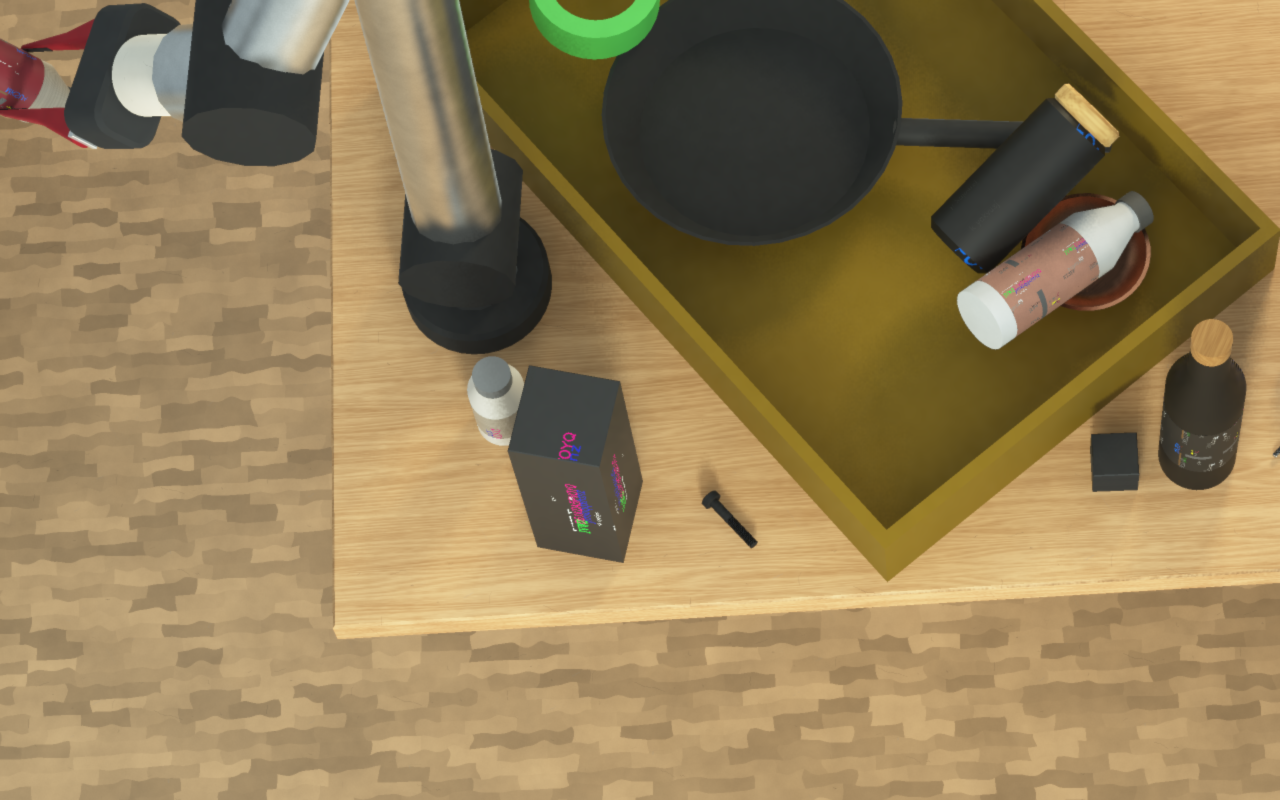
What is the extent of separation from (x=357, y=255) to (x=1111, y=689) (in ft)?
3.150

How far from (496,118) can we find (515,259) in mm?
153

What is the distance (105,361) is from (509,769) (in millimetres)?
598

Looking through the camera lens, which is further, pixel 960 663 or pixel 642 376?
pixel 960 663

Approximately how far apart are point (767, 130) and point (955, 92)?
15.5cm

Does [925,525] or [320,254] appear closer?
[925,525]

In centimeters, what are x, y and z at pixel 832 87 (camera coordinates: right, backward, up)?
(15.6, -321.9, 25.3)

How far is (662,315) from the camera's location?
10.201 feet

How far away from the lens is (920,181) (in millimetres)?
3185

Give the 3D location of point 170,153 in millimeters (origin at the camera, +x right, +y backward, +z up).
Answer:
(-479, -4062, 251)

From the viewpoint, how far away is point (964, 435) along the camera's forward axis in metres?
3.101

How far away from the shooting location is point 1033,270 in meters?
3.058

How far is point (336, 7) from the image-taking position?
2589 mm

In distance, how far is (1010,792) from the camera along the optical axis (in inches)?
147.15

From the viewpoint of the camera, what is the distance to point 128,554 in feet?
12.797

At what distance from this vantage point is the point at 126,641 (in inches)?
152.24
